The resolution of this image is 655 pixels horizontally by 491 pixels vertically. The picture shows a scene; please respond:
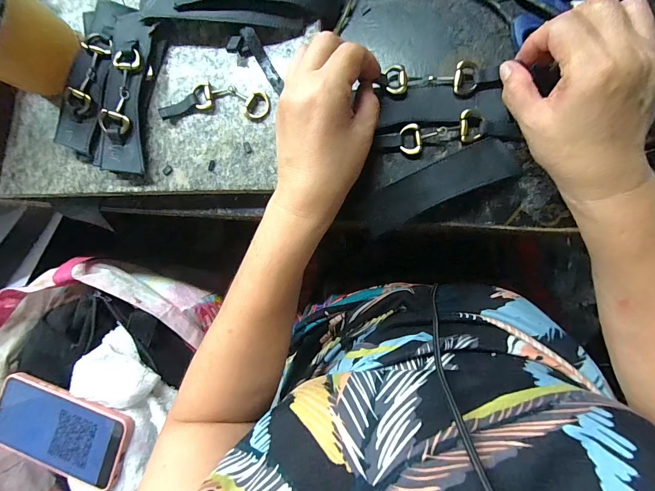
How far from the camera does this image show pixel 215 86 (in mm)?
283

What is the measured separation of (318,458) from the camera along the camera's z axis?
182 mm

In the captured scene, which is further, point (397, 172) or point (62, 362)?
point (62, 362)

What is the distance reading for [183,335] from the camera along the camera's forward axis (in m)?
0.372

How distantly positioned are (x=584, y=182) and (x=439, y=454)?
0.199 meters

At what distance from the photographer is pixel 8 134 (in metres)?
0.311

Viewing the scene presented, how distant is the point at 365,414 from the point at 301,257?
11.3cm

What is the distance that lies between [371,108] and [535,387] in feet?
0.715

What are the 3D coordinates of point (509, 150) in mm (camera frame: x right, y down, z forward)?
(147, -77, 260)

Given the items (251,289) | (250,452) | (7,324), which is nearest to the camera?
(250,452)

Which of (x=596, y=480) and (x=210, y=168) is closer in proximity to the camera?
(x=596, y=480)

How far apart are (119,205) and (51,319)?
0.176 metres

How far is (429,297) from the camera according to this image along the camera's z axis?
321mm

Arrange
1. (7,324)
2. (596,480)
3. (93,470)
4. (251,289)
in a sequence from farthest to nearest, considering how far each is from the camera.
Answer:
(7,324) > (93,470) > (251,289) > (596,480)

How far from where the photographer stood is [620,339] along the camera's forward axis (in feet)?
0.824

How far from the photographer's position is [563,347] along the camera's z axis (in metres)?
0.290

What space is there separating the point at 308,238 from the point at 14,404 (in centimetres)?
41.4

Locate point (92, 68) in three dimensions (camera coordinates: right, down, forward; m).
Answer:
(-0.208, -0.157, 0.284)

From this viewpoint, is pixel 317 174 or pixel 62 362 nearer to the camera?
pixel 317 174

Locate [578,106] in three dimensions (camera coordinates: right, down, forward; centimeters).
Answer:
(15.8, -8.7, 20.2)

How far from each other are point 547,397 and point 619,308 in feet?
0.364

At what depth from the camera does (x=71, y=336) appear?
14.04 inches

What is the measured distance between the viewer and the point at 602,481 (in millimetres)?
147
